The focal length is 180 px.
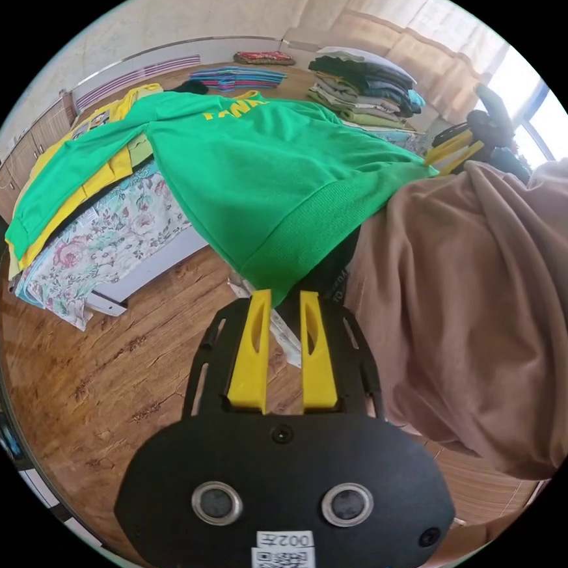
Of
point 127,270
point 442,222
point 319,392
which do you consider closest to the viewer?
point 319,392

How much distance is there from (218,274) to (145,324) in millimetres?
423

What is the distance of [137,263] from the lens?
19.73 inches

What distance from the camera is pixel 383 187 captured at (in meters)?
0.159

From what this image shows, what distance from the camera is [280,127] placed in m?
0.340

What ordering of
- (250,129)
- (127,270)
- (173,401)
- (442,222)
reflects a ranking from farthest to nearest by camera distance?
(173,401) > (127,270) > (250,129) > (442,222)

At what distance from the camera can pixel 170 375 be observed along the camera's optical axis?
635 millimetres

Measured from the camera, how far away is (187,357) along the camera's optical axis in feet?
2.220

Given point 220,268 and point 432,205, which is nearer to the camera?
point 432,205

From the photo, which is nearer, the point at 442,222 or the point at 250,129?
the point at 442,222

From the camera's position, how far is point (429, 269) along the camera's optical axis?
0.385 ft

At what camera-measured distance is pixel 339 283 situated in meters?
0.162

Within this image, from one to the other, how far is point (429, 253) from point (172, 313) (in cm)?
87.9

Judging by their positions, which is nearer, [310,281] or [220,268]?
[310,281]

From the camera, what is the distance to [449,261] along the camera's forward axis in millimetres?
105

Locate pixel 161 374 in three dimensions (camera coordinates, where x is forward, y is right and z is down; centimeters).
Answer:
(62.8, -53.0, 38.3)

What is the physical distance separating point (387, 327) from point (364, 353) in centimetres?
7.4

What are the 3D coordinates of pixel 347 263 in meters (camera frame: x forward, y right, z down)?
(0.160, 0.058, -0.019)

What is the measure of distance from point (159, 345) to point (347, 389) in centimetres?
86.5

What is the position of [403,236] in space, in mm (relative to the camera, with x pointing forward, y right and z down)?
(140, 106, -43)

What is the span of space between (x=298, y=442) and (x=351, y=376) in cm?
3.5

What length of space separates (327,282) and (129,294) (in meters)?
0.863

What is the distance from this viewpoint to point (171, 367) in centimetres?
64.8
